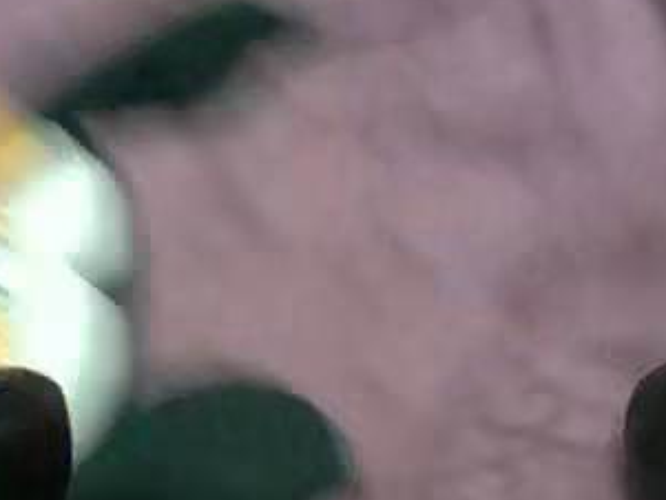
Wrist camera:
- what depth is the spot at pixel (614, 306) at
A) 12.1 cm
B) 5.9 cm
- A) 12.1 cm
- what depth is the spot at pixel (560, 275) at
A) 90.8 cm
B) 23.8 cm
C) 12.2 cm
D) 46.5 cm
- C) 12.2 cm
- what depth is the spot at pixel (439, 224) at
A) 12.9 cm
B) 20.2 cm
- A) 12.9 cm
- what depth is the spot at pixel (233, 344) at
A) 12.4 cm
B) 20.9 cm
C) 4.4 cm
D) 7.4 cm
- A) 12.4 cm
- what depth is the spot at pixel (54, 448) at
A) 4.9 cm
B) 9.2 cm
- B) 9.2 cm
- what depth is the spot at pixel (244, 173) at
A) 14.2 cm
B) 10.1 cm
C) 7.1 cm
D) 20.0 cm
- A) 14.2 cm
